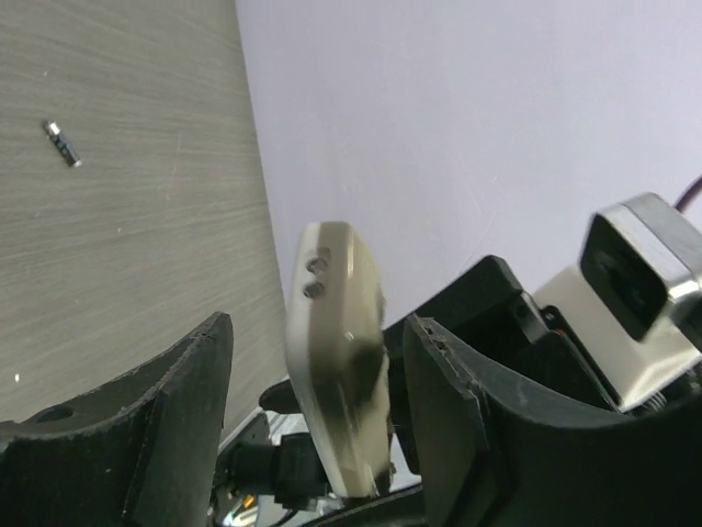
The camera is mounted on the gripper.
depth at point [25, 365] (inches):
14.2
point [29, 494] z distance from camera (inches):
1.8
front-most of point [478, 399], point [324, 426]:
point [478, 399]
spatial distance point [324, 426] to point [519, 367] (inches):
4.1
